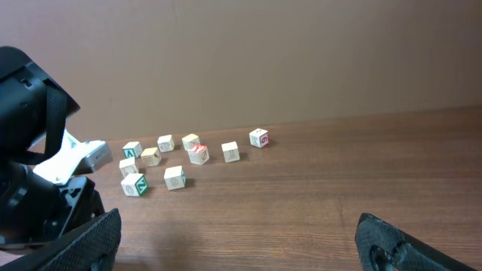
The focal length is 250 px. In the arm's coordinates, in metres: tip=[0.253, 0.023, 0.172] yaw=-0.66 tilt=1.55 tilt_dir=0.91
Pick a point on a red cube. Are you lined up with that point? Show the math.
Red cube: at (199, 153)
Going straight down, the gripper lands: below the image
Offset right in the image ≈ -0.107 m
Offset up in the image ≈ 0.358 m
Image right, in the arm's axes = (cos(yaw), sin(yaw)) = (cos(-0.66), sin(-0.66)) = (0.790, -0.613)
Image up, in the arm's axes = (-sin(yaw), cos(yaw)) = (0.613, 0.790)
Move = offset right × image right + offset up × image up = -0.107 × (0.790, -0.613) + 0.358 × (0.613, 0.790) = (0.135, 0.348) m
New position = tip + move = (0.253, 0.023) + (0.135, 0.348) = (0.388, 0.371) m
Distance to move = √(0.135² + 0.348²) = 0.373 m
Lined up (within 0.02 m)? 0.373 ≥ 0.02, so no
